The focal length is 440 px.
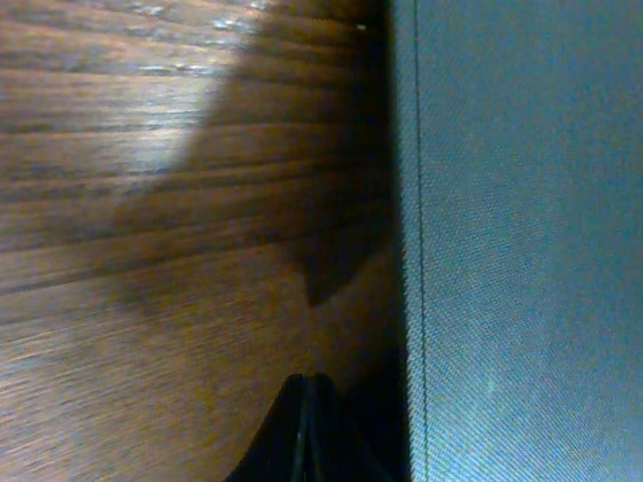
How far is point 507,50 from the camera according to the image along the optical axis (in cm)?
8.5

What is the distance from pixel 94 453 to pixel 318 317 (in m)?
0.061

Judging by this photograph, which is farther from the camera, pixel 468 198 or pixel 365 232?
pixel 365 232

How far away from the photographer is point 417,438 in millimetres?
78

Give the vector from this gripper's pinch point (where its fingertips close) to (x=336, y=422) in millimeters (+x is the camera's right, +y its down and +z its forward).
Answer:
(5, -5, -26)

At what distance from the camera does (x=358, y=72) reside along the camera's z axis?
0.272 ft

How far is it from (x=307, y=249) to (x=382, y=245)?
0.027 m

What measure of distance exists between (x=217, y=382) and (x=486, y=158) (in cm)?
8.1

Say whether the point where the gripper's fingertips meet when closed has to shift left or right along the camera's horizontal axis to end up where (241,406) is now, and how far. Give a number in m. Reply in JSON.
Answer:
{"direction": "left", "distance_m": 0.019}

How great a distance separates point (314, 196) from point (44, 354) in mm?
58

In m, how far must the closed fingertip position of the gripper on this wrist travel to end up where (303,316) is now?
0.024

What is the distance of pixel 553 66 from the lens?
9.7 cm

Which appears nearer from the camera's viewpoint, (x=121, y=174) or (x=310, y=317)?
(x=121, y=174)

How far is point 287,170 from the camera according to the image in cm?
8.5

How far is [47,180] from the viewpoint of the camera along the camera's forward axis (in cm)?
6.1

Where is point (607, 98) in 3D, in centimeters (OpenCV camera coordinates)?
(7.6, -3.8, 11.6)

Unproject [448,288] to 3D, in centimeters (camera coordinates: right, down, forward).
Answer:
(2.3, 0.9, 7.9)

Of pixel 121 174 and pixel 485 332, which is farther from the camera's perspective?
pixel 485 332

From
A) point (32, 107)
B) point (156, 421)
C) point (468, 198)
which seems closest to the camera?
point (32, 107)

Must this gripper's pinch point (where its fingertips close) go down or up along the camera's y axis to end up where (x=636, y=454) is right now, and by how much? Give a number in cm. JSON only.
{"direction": "down", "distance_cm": 4.4}

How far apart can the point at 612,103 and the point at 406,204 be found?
0.286 ft

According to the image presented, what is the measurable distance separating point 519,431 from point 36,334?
10.2 cm

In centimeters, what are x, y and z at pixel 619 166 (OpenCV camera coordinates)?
(8.6, -2.1, 12.6)

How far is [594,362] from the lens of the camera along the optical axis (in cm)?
12.7

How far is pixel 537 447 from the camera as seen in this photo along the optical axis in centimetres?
10.8

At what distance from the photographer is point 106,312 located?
0.078m

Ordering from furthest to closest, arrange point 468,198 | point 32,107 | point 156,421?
point 156,421 → point 468,198 → point 32,107
